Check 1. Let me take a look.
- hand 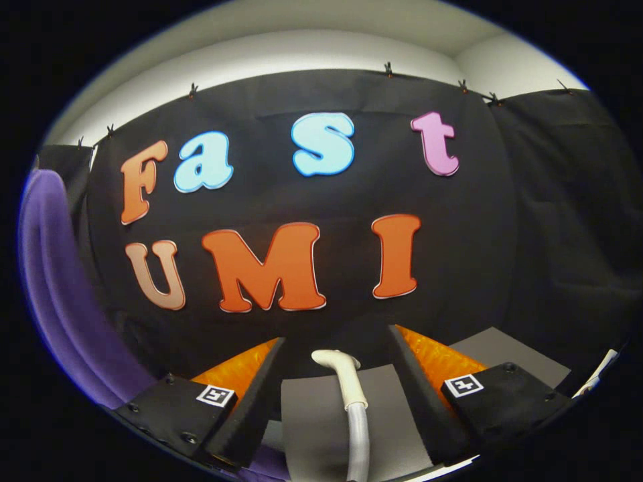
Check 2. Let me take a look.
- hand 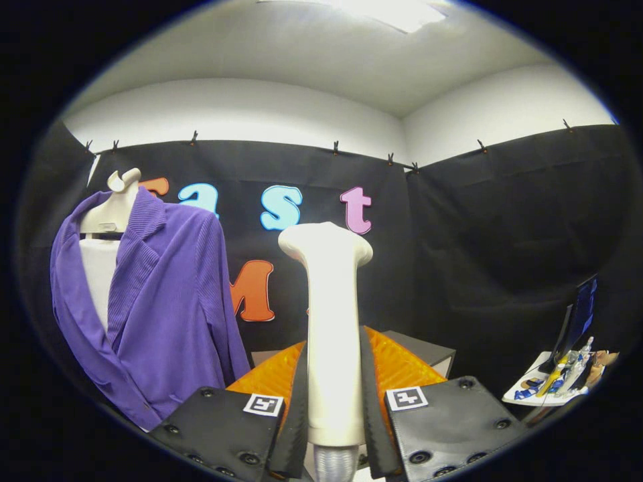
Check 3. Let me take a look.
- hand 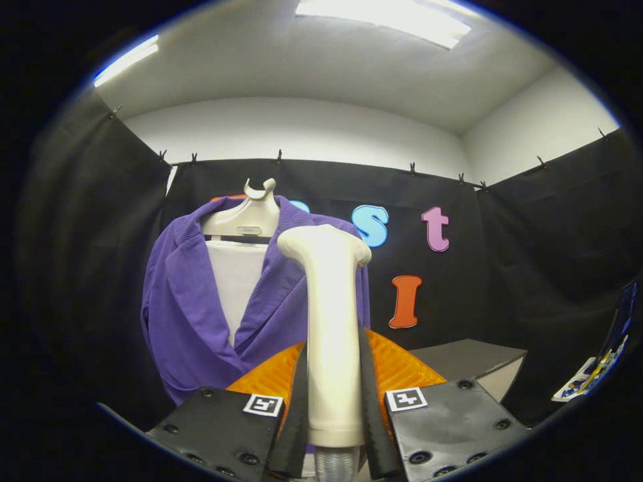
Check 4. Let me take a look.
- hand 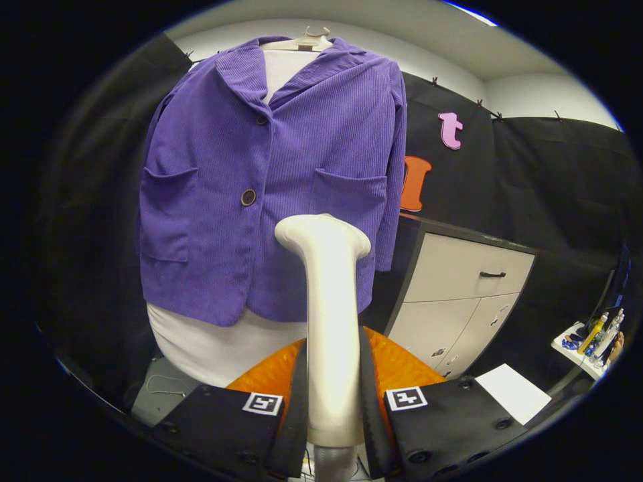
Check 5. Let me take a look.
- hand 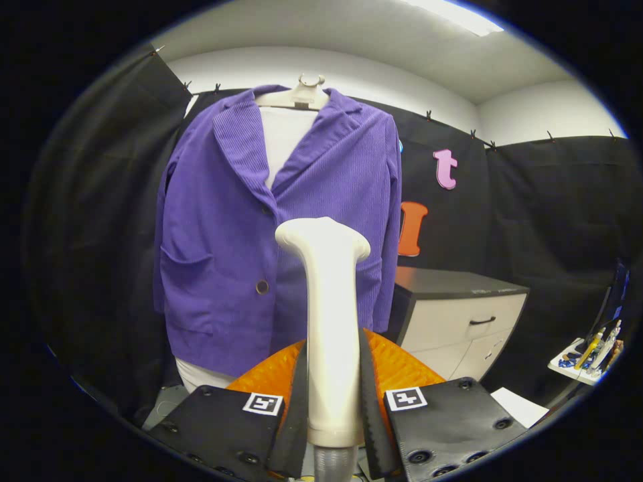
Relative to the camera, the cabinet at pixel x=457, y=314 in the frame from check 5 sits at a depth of 398 mm.
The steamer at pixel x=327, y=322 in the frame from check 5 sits 114 mm from the camera.
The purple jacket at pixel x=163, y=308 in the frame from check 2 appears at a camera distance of 242 mm.
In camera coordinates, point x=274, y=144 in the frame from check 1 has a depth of 636 mm.
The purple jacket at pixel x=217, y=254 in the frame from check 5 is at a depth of 306 mm.
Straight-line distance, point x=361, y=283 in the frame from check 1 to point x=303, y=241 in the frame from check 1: 241 mm.
